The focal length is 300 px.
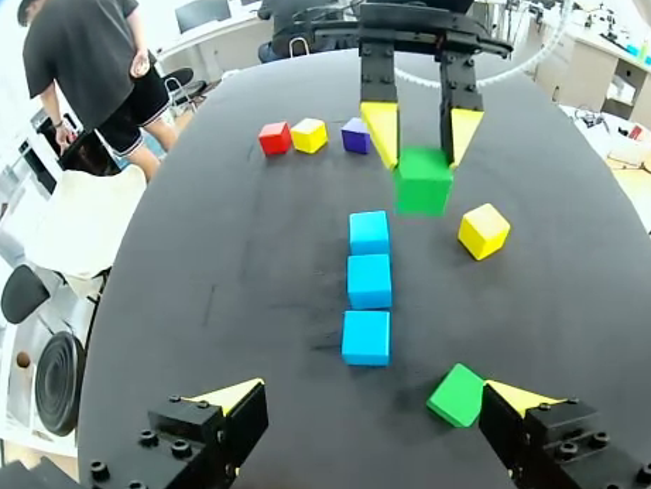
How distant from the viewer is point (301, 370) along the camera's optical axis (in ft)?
0.675

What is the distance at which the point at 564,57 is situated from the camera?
108.8cm

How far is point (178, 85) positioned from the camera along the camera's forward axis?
1681 millimetres

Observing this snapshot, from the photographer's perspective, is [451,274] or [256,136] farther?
[256,136]

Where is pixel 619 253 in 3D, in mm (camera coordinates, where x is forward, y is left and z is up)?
(196, -302, 1)

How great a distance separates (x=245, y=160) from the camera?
0.379 meters

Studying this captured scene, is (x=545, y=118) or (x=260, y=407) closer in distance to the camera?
(x=260, y=407)

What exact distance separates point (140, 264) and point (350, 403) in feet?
0.939

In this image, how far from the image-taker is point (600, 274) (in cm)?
19.0

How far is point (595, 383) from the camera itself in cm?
14.0

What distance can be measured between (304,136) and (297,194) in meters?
0.077

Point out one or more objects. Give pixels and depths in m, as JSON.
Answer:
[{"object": "red cube", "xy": [273, 139], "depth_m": 0.351}]

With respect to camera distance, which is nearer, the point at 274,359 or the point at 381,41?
the point at 381,41

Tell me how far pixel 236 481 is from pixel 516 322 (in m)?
0.249

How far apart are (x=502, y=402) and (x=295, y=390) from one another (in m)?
0.157

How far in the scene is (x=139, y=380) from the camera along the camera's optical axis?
22.3 cm

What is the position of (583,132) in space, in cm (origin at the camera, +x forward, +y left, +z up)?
(115.3, -144.8, 72.6)

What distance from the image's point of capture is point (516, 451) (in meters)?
0.058
